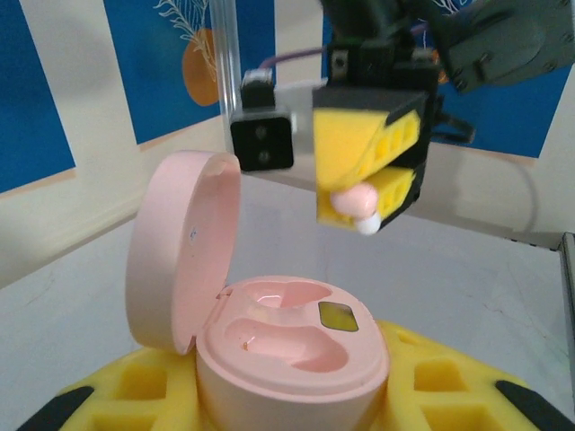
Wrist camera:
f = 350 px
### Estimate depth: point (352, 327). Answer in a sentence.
The range from the camera to point (352, 327) is 7.8 cm.

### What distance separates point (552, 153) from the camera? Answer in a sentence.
Measured from the camera, point (552, 153) is 58.0 cm away.

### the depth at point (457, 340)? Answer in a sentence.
Measured from the camera, point (457, 340) is 42.1 cm away.

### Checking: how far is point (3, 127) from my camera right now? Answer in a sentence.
Point (3, 127) has a depth from the camera of 48.6 cm.

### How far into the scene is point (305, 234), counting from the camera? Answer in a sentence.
Seen from the camera, point (305, 234) lies at a depth of 62.7 cm.

